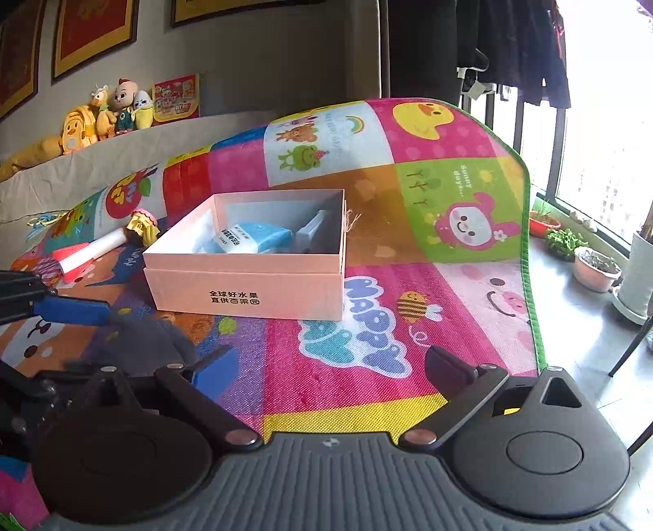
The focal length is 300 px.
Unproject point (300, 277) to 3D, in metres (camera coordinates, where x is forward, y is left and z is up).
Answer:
(0.253, 0.025, -0.002)

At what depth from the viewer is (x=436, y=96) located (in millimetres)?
850

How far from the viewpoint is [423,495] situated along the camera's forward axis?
0.130ft

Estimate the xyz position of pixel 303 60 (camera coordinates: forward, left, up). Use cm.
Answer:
(102.6, 11.2, 88.4)

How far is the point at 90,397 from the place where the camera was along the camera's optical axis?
0.188ft

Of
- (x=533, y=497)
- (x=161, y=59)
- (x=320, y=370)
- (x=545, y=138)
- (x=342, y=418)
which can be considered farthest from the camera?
(x=545, y=138)

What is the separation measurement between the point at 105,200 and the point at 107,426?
0.637 metres

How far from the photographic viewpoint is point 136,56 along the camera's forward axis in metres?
0.959

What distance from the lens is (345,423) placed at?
18.5 centimetres

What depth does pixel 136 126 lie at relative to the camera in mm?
1092

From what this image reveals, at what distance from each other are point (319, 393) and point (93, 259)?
437 millimetres

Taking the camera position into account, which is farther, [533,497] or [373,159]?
[373,159]

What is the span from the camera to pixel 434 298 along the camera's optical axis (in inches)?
12.13

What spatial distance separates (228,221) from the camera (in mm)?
433

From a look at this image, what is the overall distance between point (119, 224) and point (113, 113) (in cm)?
112.0

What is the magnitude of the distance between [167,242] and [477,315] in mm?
339

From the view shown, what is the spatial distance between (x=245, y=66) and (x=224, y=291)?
1.210 m

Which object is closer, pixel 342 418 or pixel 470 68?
pixel 342 418

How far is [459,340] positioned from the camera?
0.252m

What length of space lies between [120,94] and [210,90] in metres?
0.475

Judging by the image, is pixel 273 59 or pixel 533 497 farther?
pixel 273 59

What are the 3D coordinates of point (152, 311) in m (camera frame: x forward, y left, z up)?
(0.286, 0.192, -0.039)

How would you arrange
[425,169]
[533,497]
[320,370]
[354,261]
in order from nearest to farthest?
[533,497] < [320,370] < [354,261] < [425,169]
